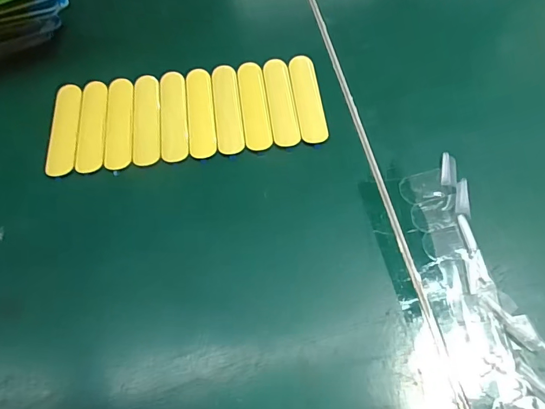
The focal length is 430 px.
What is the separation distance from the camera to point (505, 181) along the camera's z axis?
0.725ft

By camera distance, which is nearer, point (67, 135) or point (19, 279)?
point (19, 279)

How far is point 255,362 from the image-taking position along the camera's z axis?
18.8cm

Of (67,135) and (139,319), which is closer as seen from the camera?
(139,319)

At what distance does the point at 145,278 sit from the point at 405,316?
123mm

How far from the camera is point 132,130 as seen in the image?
0.806ft

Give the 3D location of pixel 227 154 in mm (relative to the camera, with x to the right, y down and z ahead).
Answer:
(-24, -27, 234)

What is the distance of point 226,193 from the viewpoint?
0.740ft

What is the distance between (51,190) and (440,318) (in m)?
0.21

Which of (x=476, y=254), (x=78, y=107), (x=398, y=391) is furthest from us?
(x=78, y=107)

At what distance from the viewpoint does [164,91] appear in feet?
0.84

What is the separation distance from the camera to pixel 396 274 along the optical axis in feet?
0.66

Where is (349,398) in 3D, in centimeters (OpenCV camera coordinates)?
(3.2, 8.1, 18.0)

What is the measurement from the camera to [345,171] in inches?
8.99

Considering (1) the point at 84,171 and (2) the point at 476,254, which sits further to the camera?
(1) the point at 84,171

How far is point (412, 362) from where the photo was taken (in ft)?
0.61

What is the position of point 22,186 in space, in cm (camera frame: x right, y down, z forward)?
(-13.6, -1.0, 23.5)

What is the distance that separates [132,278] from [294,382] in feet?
0.30

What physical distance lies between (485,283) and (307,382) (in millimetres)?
92

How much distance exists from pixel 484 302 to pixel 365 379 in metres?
0.06

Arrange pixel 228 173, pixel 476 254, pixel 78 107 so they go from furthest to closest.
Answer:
pixel 78 107, pixel 228 173, pixel 476 254

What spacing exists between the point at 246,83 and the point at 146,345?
0.15 metres

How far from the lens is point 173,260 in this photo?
0.21m
